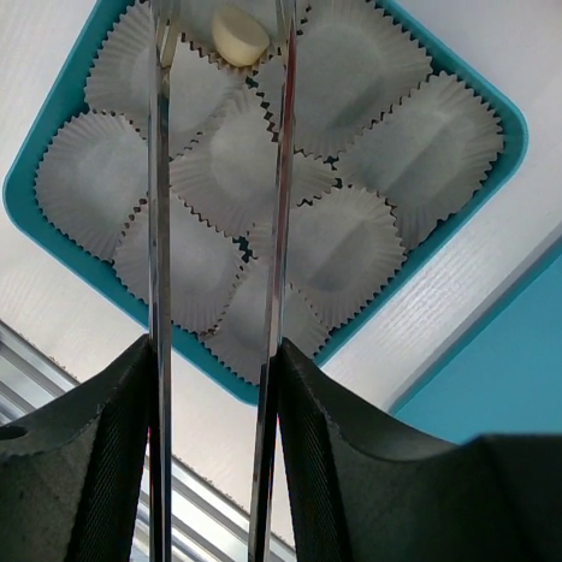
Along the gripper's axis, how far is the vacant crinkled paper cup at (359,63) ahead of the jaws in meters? The approach depth from the fingertips to the vacant crinkled paper cup at (359,63) is about 0.152 metres.
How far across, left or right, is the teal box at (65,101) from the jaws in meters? Seen from the wrist camera, the teal box at (65,101) is offset from the fingertips by 0.076 metres to the left.
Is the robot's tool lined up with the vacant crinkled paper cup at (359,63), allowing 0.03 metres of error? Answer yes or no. No
